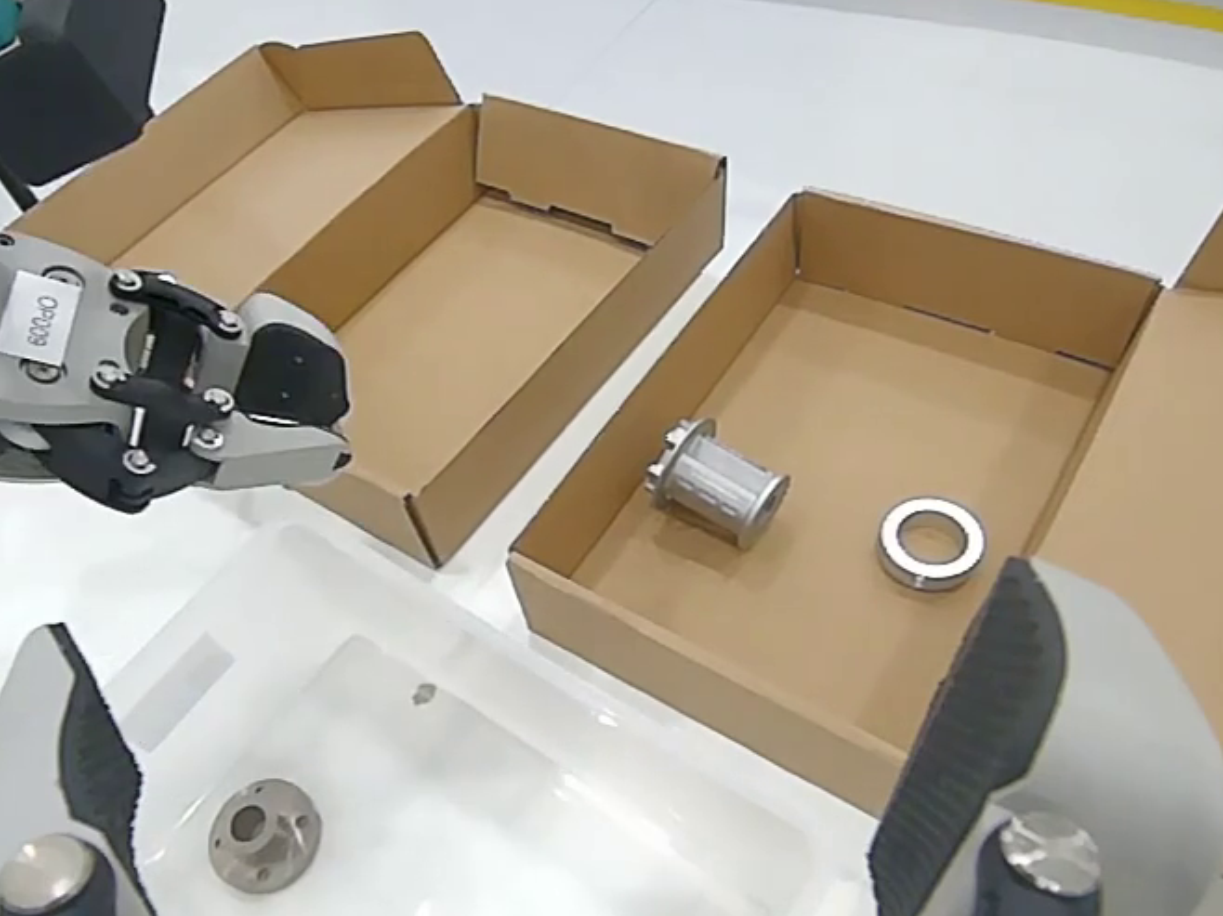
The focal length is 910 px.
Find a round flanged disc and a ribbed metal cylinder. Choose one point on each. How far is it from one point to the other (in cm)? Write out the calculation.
Round flanged disc: pixel (264, 833), depth ≈ 41.9 cm
Ribbed metal cylinder: pixel (718, 489), depth ≈ 44.7 cm
Offset across the image ≈ 26.6 cm
Depth offset = 44.7 − 41.9 = 2.8 cm
Distance = √(offset across the image² + depth offset²) = √(26.6² + 2.8²) = 26.7 cm
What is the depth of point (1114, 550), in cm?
35.8
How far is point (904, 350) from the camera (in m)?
0.523
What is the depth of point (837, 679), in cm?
42.1
